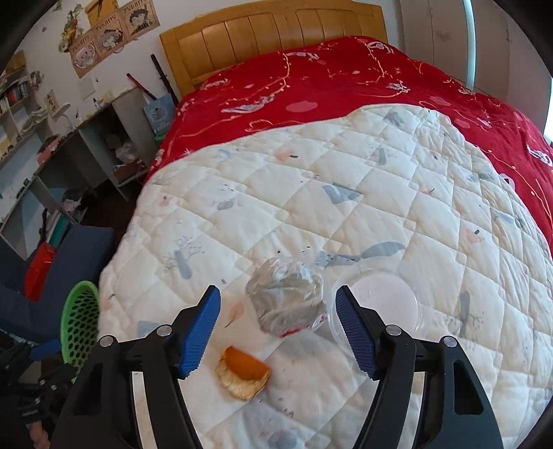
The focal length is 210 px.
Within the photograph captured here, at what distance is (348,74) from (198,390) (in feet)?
3.917

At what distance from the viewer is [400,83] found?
0.640 meters

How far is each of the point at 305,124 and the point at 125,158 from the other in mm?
1465

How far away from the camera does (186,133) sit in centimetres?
51.7

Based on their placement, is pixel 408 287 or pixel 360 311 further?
pixel 408 287

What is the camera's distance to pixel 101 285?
23.7 centimetres

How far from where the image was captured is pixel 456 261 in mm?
169

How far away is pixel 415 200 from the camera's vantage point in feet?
0.767

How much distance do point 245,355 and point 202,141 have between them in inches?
18.70

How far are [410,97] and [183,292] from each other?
843 mm

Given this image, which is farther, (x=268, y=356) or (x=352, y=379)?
(x=268, y=356)

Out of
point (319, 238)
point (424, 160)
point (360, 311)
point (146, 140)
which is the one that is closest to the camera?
point (360, 311)

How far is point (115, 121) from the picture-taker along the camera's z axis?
1100 millimetres

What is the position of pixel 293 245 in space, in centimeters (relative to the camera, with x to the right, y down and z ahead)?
(1.9, 1.1, 22.8)

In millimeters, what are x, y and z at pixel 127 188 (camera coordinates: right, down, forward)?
(-1191, -379, 1374)

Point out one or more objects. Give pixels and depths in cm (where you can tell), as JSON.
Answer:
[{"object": "crumpled clear plastic ball", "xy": [286, 299]}, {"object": "wooden headboard", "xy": [277, 38]}, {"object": "white quilt", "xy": [311, 193], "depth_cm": 26.8}, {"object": "clear plastic lid", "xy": [384, 304]}, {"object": "desk", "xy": [69, 162]}, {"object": "orange peel", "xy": [244, 375], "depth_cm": 14.4}]

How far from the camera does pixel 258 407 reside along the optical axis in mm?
133

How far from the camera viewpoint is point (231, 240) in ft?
0.794
